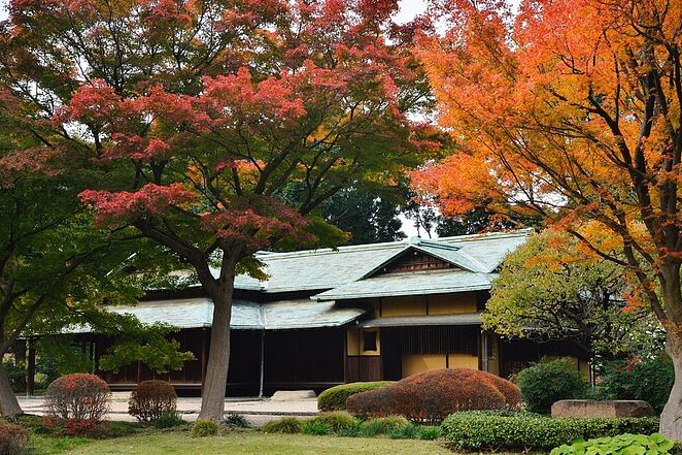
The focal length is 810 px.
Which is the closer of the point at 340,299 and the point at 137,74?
the point at 137,74

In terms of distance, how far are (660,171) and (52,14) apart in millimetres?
12216

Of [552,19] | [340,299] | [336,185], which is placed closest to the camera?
[552,19]

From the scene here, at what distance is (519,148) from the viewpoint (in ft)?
38.1

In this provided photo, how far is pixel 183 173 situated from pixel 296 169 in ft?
8.61

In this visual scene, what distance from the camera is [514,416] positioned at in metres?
14.4

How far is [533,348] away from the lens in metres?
28.1

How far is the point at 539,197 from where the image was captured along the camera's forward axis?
40.7 ft

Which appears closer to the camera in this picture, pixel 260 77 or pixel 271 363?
pixel 260 77

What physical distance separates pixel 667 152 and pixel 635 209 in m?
0.95

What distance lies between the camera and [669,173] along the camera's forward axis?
35.5 ft

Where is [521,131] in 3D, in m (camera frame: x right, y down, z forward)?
(2.59, -1.37, 11.58)

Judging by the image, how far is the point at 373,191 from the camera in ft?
62.0

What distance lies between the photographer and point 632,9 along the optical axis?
9.98 meters

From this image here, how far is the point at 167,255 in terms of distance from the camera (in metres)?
20.1

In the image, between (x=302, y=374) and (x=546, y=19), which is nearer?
(x=546, y=19)

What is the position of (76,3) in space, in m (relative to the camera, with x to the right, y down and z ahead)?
(-5.27, -4.46, 16.25)

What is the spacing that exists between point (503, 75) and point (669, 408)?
211 inches

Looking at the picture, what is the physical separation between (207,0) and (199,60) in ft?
4.29

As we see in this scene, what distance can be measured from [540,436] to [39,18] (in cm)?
1255

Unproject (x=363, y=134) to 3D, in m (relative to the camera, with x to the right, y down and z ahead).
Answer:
(0.46, -1.92, 16.80)

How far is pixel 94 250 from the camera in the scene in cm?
1870

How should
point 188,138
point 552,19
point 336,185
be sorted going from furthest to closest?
point 336,185, point 188,138, point 552,19
